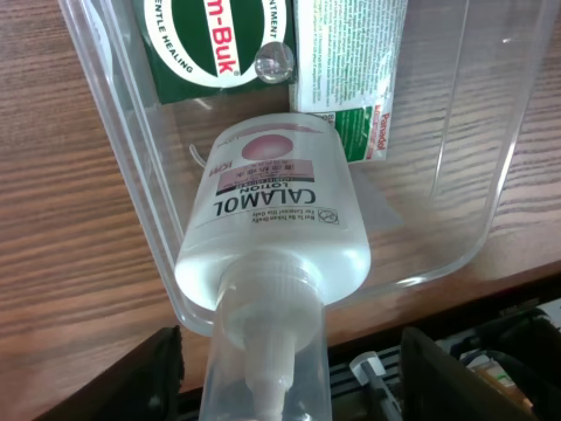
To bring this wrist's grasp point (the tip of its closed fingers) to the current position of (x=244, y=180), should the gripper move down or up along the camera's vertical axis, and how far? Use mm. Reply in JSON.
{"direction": "up", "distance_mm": 44}

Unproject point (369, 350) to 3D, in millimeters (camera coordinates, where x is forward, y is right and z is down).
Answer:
(335, 80, 125)

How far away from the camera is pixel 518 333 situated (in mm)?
338

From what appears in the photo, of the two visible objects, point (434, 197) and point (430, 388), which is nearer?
point (430, 388)

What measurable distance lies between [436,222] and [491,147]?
6.7 cm

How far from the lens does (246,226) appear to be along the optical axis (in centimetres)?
11.6

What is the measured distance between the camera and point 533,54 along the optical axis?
0.231 metres

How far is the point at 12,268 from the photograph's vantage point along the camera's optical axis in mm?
221

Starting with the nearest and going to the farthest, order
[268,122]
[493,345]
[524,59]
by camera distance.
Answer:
[268,122] < [524,59] < [493,345]

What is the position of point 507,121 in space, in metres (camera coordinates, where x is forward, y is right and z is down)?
(0.254, 0.156, -0.061)

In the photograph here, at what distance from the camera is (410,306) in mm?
340

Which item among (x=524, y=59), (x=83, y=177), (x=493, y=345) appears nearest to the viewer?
(x=83, y=177)

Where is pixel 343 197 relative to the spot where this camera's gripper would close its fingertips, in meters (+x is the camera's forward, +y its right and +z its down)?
(0.035, 0.019, -0.039)

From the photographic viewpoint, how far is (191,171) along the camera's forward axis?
0.709 ft

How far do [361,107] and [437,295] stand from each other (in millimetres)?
229

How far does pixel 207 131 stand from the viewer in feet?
0.677

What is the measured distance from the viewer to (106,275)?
0.240 m

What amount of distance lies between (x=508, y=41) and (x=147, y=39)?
0.676 ft

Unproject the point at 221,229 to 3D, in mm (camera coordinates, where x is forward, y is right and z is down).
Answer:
(118, -18, 6)

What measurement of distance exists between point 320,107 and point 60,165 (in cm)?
13.6

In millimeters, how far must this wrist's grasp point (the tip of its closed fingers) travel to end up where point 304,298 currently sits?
13

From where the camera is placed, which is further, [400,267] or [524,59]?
[400,267]

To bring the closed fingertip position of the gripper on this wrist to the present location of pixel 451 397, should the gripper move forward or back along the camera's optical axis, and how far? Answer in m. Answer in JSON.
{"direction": "back", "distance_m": 0.032}

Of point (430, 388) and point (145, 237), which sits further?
point (145, 237)

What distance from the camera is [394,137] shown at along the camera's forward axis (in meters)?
0.238

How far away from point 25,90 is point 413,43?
0.647 feet

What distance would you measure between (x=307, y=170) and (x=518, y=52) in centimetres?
18.4
